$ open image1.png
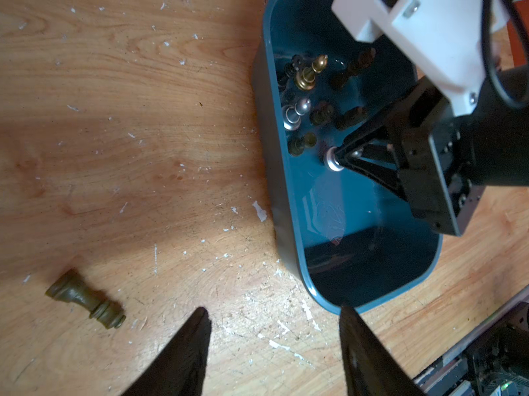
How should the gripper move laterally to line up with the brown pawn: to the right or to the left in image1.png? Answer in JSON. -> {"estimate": "left"}
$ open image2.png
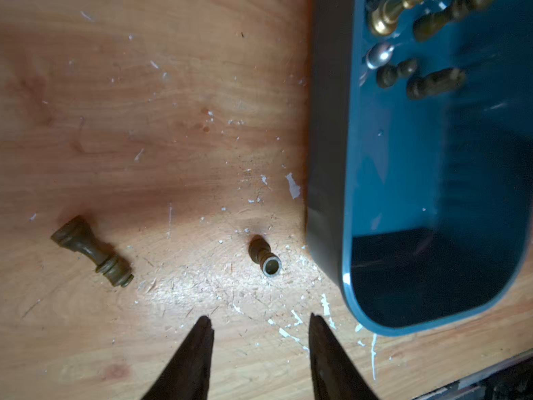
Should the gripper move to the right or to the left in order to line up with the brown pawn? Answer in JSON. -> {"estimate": "right"}
